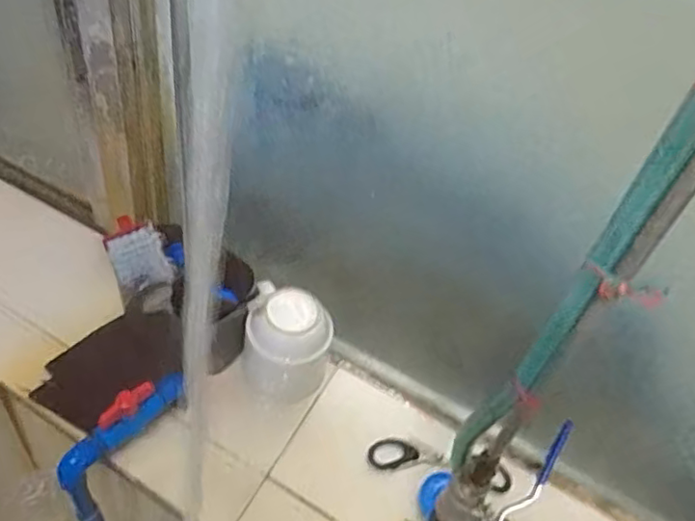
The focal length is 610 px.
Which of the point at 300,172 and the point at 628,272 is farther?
the point at 300,172

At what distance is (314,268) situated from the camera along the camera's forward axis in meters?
0.708

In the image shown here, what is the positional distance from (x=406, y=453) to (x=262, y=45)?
447 mm

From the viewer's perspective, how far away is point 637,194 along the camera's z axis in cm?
31.4

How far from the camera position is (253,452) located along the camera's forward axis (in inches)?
25.84

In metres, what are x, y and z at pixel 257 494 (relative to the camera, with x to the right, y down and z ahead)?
(-0.096, 0.242, 0.635)

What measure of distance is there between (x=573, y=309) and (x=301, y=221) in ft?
1.168

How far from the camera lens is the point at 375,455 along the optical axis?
67.6 cm

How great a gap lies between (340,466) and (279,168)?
32.3 centimetres

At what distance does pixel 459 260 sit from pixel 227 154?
0.261 meters

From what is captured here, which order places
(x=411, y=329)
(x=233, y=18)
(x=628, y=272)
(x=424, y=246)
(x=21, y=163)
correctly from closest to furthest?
(x=628, y=272) → (x=233, y=18) → (x=424, y=246) → (x=411, y=329) → (x=21, y=163)

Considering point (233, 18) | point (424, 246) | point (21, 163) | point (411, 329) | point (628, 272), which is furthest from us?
point (21, 163)

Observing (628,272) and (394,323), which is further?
(394,323)

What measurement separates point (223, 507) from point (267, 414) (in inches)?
4.27

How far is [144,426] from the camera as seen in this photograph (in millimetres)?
636

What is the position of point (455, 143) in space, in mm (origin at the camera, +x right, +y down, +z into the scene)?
(84, -95, 508)

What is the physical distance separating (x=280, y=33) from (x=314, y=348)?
1.030 ft

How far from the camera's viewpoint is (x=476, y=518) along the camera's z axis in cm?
53.0

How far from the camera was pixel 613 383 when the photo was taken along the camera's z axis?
57.0cm

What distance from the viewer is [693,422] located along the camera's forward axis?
574mm

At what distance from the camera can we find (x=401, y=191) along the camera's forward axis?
57.5 centimetres

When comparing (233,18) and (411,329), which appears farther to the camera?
(411,329)

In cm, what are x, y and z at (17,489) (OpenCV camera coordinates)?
(-44.2, 30.7, 77.5)
